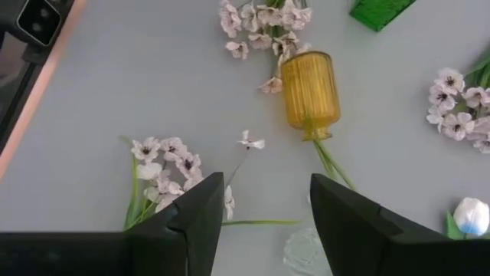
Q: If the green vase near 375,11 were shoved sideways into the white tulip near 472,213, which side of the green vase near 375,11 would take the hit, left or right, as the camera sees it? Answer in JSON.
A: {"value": "right"}
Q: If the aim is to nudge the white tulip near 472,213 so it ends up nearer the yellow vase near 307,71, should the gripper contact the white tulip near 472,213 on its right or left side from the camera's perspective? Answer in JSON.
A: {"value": "right"}
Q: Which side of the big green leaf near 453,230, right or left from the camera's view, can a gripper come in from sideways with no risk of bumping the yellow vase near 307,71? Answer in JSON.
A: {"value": "right"}
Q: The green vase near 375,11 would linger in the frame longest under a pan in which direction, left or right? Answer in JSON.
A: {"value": "right"}
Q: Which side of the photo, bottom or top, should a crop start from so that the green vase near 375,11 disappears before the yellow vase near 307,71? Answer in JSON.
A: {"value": "top"}
